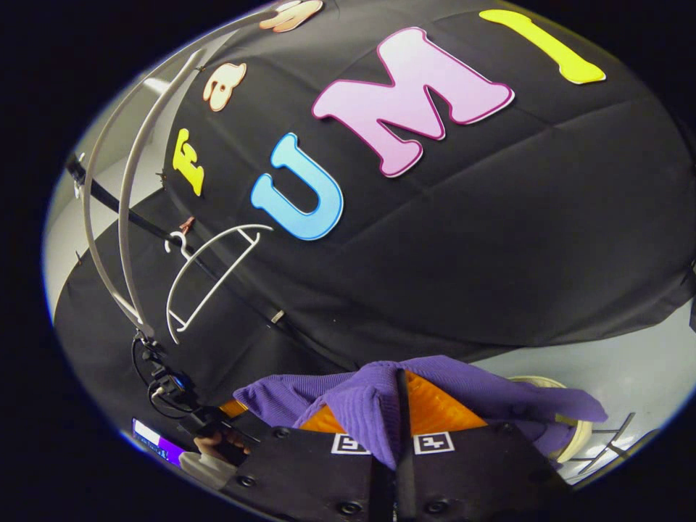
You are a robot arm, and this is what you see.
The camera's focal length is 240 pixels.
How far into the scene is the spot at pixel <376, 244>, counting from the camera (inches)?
23.0 inches.
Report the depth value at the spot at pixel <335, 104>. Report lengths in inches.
15.1 inches.
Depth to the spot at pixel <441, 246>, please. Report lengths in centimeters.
50.3 centimeters.
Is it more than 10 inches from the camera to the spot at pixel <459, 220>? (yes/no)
Yes.
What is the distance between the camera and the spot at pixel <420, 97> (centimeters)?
30.8 centimeters.
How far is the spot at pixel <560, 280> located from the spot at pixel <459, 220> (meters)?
0.334 meters.
